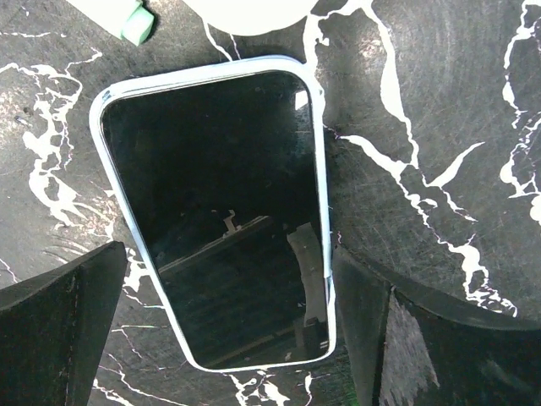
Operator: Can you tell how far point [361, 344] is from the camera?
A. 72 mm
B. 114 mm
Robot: B
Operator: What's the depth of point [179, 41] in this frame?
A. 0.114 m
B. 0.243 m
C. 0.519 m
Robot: A
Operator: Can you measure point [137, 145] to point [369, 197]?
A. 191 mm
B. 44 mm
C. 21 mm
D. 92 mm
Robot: D
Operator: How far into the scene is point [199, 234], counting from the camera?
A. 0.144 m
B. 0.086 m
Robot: A
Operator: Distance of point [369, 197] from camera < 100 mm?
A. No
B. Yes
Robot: A
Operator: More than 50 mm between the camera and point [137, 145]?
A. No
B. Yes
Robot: B
